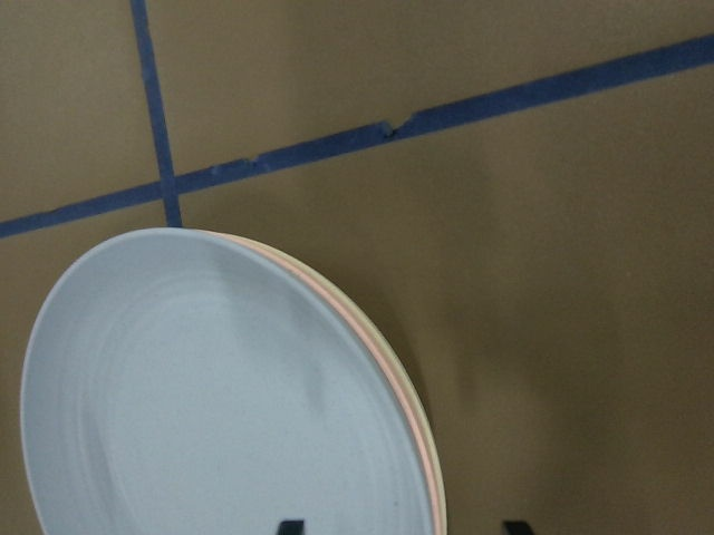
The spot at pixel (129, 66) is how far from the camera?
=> 29.7 centimeters
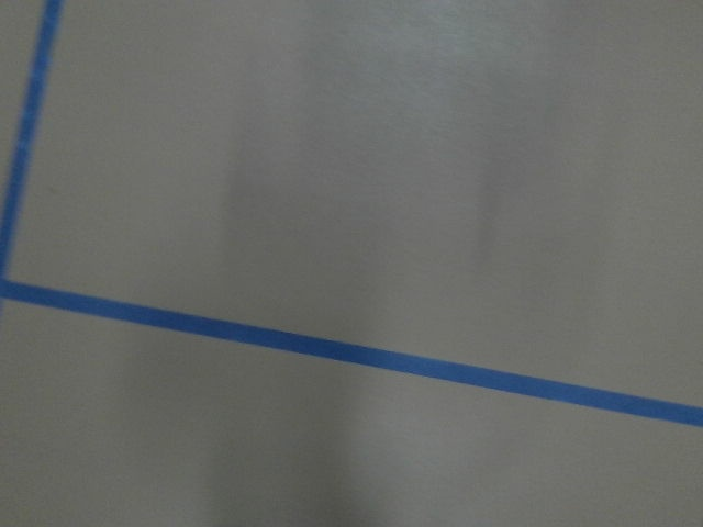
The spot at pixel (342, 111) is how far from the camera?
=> 26.4 centimeters
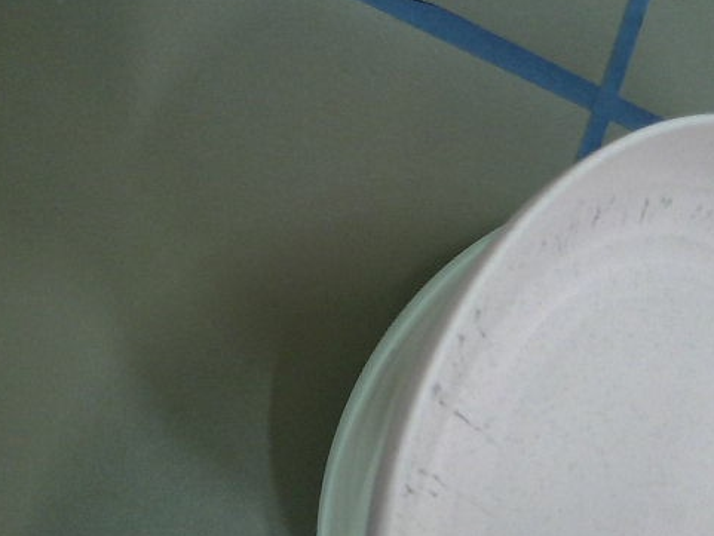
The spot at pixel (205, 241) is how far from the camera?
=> 21.7 centimeters
